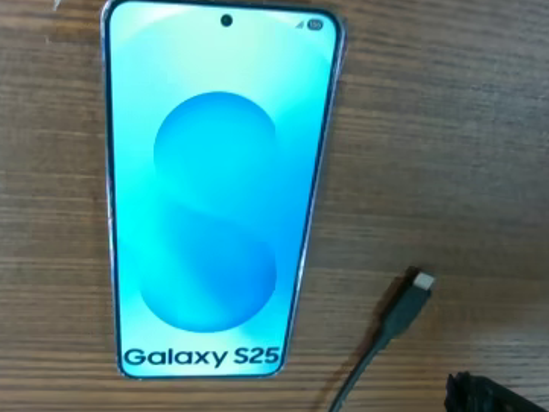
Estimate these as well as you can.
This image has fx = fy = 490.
width across the phone seen at (x=221, y=69): 7.0 centimetres.
the phone seen at (x=221, y=69) range from camera: 14.8 centimetres.
